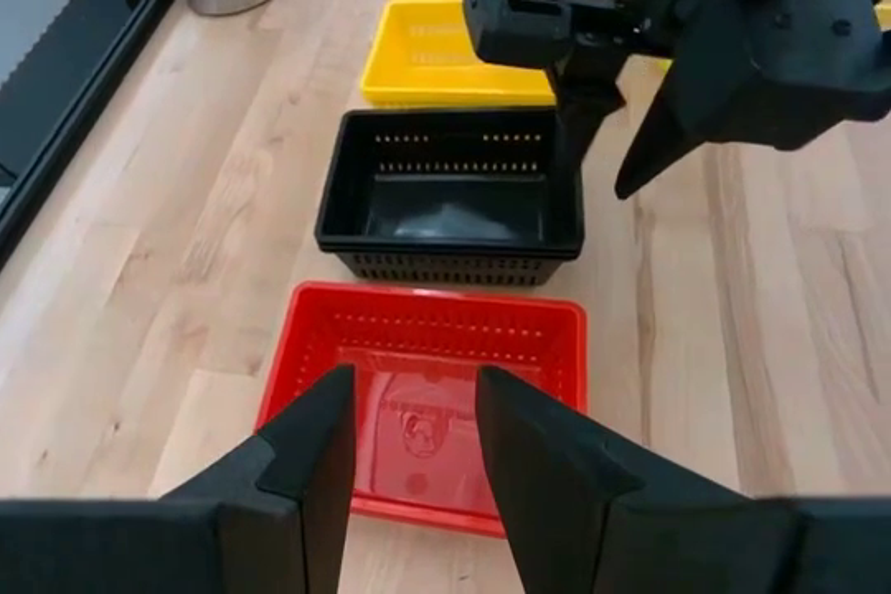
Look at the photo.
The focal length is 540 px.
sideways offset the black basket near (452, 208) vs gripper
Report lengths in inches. Just about 2.0 in to the right.
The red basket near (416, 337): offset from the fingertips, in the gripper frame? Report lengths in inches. You'd move 0.7 in to the right, 2.8 in down and 7.4 in forward.
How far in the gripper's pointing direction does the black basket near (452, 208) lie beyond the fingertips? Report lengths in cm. Approx. 29.3 cm.
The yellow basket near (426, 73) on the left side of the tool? no
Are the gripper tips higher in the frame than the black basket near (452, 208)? No.
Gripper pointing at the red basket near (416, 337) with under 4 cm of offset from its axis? no
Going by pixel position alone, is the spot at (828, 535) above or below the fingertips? In the 2D image, the spot at (828, 535) is below the fingertips.
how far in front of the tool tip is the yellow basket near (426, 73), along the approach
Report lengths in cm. Something like 40.3 cm.
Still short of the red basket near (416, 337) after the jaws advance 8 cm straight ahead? yes
